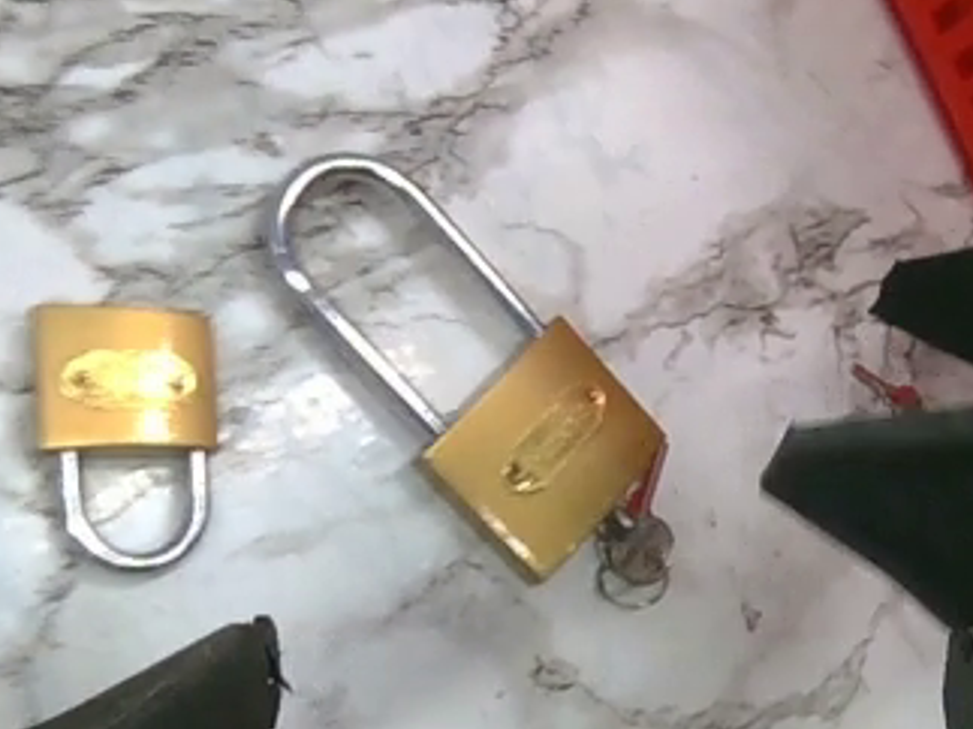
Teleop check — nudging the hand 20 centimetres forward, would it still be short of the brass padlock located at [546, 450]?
no

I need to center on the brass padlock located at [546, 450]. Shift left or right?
left

